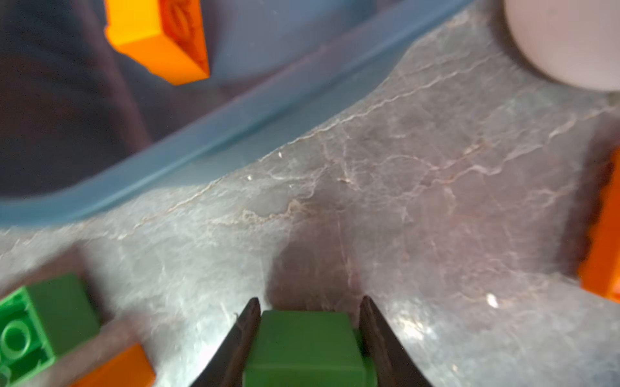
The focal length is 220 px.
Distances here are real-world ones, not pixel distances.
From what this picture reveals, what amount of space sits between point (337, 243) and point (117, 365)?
0.11 m

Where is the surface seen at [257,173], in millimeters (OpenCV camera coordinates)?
(-24, -7, 106)

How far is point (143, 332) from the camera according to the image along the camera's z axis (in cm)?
10.9

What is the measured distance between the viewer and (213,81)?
0.10m

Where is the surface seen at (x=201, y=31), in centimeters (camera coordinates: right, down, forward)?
(-5.0, -7.0, 10.4)

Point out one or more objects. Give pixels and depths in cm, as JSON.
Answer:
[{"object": "teal tub", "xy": [201, 143], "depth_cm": 3.9}]

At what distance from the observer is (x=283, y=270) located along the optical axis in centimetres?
10.4

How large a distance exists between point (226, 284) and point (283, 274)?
0.03m

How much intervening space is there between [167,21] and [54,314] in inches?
4.91

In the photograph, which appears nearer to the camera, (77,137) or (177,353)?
(77,137)

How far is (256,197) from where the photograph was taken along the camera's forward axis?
0.11m

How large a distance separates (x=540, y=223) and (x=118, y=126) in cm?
19.6

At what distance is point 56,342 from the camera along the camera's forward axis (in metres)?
0.09

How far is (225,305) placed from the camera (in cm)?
10.6

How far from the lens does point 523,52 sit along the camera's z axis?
92 millimetres

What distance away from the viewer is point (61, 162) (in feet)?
0.23
